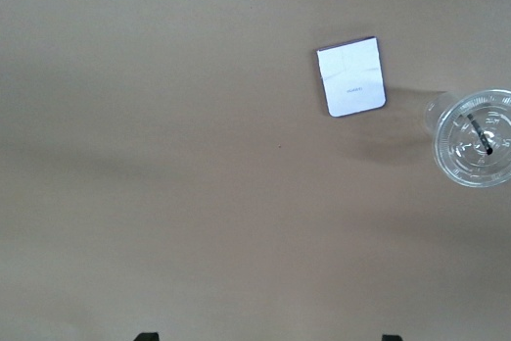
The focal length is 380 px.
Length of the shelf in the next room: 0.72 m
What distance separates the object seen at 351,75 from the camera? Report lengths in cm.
around 48.2 cm
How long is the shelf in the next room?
The shelf in the next room is 0.72 m long.
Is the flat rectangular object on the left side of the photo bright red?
No, it's pale and right of centre
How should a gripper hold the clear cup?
Gently, so it isn't crushed
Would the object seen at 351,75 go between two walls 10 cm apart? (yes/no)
yes
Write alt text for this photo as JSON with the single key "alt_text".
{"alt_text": "Top-down view of a clear cup and a pale, flat, rectangular object on a plain brownish surface"}
